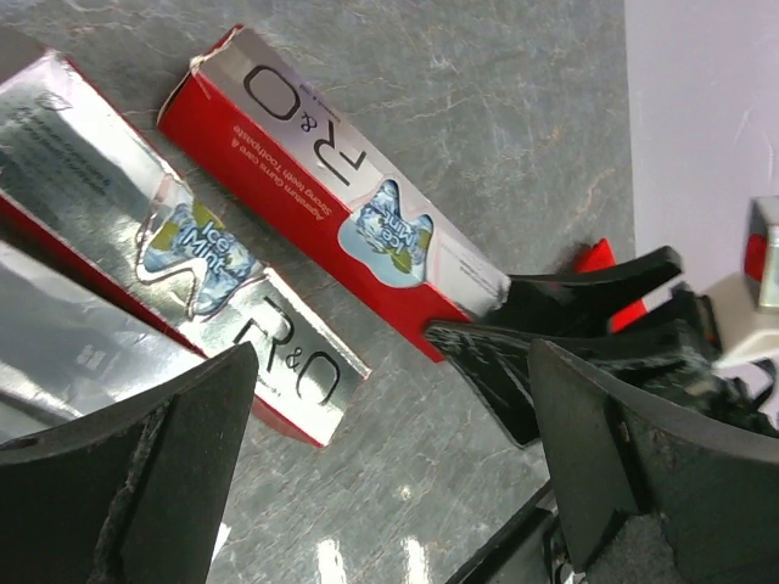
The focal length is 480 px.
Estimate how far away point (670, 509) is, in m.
0.072
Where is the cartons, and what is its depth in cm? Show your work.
Pixel: (330, 183)
Endpoints: (190, 65), (458, 319)
Span in the image = √((458 - 190)² + (319 - 65)²) = 369 px
Physical span ≈ 16.2 cm
Depth = focal length · physical span / span in the image = 480 · 16.2 / 369 = 21.1 cm
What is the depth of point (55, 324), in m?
0.145
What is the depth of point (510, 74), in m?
0.441
